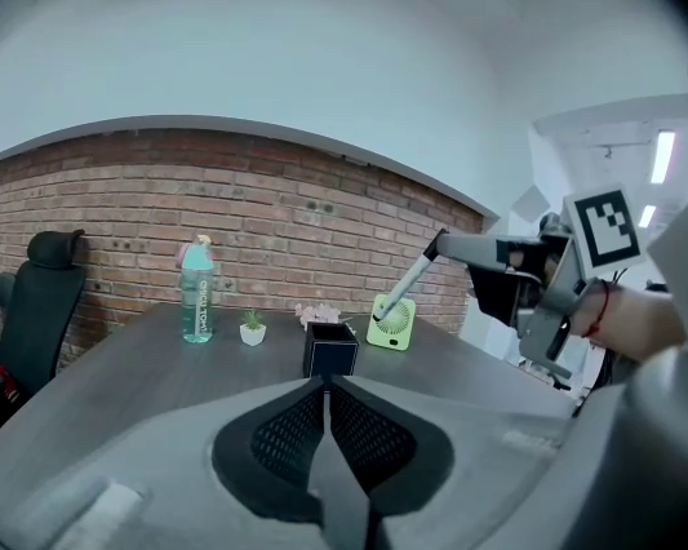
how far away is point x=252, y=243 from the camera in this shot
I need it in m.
About 0.704 meters from the camera.
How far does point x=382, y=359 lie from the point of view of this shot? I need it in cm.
It's roughly 52.5 centimeters from the lens.
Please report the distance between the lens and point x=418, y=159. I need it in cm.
76.3 centimeters.
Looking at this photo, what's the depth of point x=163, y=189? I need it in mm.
540 millimeters.
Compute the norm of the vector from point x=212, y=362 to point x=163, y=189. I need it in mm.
Roughly 683 millimeters.
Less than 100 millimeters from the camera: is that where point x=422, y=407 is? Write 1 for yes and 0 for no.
1
